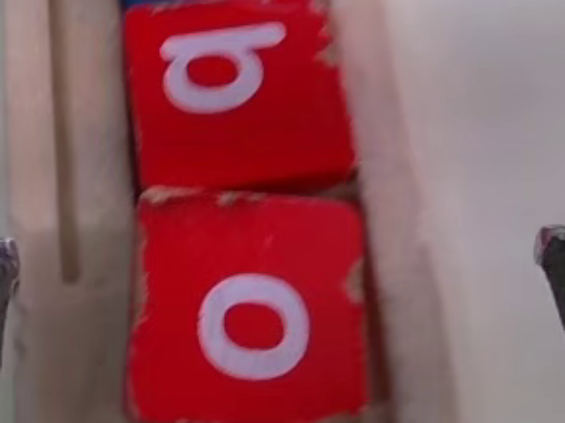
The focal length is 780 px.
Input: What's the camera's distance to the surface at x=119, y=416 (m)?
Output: ~0.102 m
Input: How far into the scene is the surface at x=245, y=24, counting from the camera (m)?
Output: ~0.118 m
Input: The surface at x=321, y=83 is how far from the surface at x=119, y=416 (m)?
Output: ~0.055 m
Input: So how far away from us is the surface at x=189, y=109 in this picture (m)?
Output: ~0.113 m
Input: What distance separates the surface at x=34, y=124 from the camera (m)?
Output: ~0.113 m
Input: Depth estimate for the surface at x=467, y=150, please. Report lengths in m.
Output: ~0.122 m
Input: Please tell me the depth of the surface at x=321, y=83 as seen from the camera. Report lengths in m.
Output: ~0.115 m
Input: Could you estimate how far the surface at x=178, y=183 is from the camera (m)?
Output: ~0.109 m
